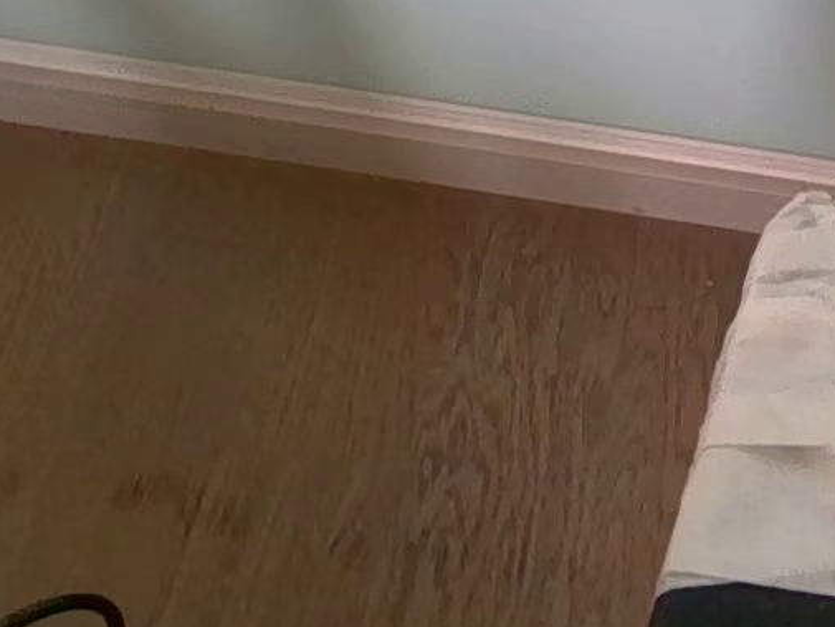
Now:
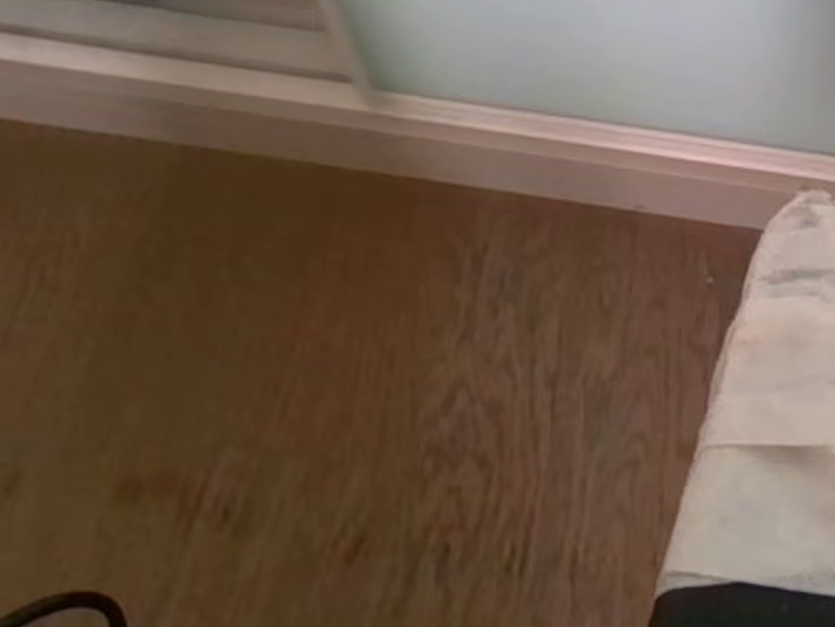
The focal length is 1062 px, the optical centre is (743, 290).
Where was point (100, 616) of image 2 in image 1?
[98, 618]
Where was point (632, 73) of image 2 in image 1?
[631, 77]
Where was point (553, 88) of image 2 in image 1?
[551, 92]
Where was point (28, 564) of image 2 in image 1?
[27, 567]
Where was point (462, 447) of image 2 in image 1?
[460, 449]
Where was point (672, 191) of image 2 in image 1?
[670, 194]
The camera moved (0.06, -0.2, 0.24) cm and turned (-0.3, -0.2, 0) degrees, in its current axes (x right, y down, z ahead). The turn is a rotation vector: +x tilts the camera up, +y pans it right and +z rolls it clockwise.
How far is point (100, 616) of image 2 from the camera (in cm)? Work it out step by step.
Match in image 1: (98, 618)
Lens distortion: too large to triangulate
Estimated depth ≈ 64.5 cm
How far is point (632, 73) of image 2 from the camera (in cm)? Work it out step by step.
Match in image 1: (631, 77)
Lens distortion: small
Without the rotation = (631, 77) rotated by (0.3, 0.2, 0) degrees = (635, 71)
Disparity in x = 635 - 632 = 3 px, too small to triangulate
Estimated depth ≈ 66.6 cm
